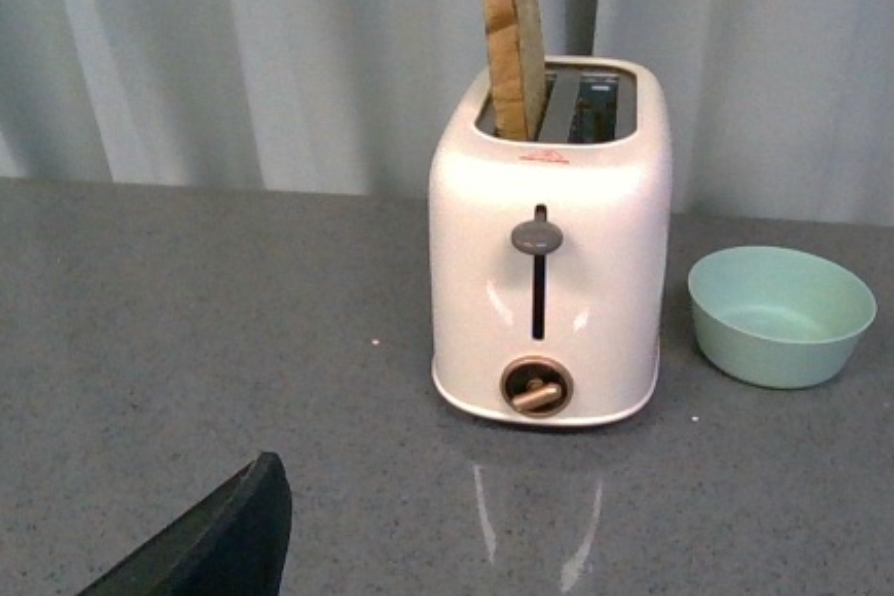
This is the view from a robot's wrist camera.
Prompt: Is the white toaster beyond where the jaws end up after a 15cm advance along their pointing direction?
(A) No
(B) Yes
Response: B

